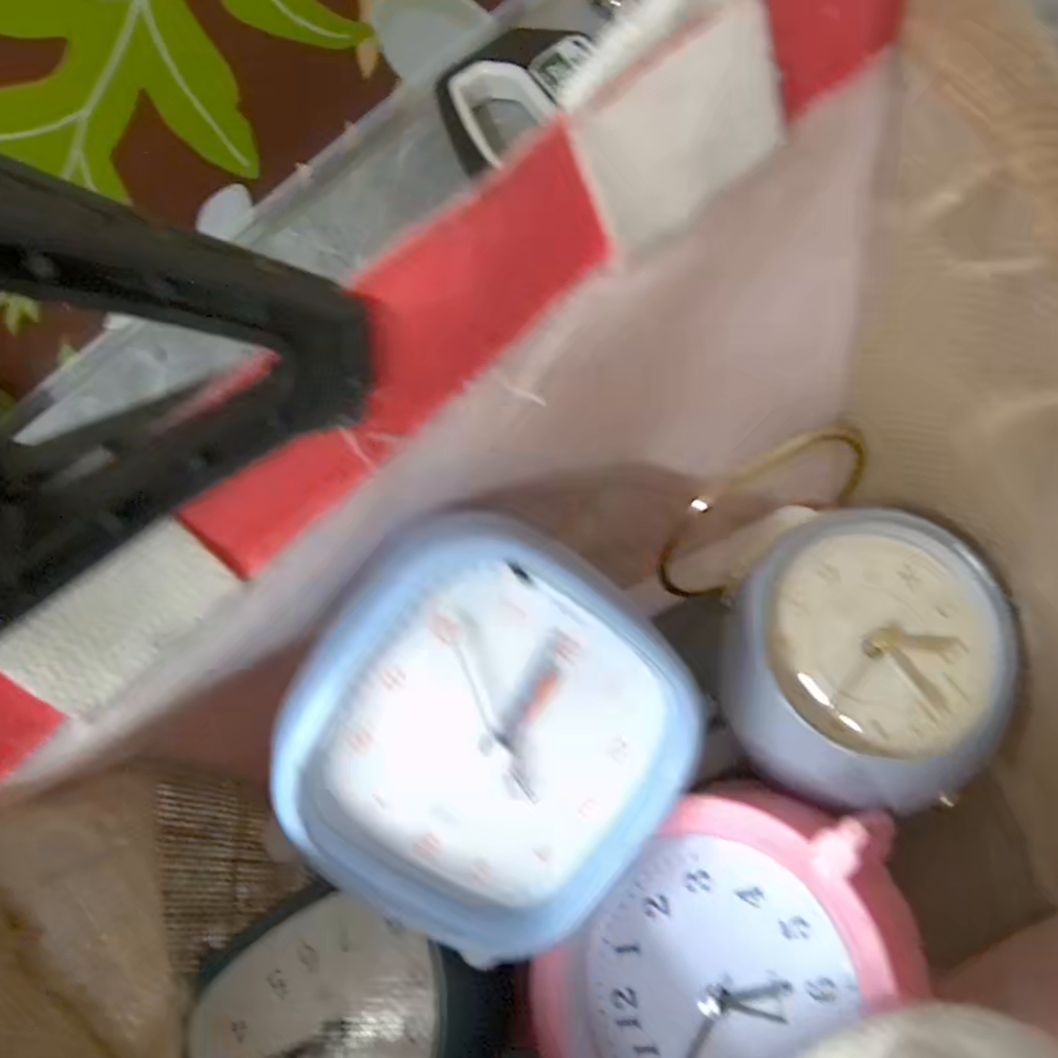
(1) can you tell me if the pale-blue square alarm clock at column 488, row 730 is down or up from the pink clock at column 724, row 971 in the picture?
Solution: Up
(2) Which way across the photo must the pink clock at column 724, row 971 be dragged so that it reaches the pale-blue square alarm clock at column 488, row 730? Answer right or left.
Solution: Left
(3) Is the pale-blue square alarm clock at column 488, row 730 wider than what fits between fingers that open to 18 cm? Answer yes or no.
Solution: No
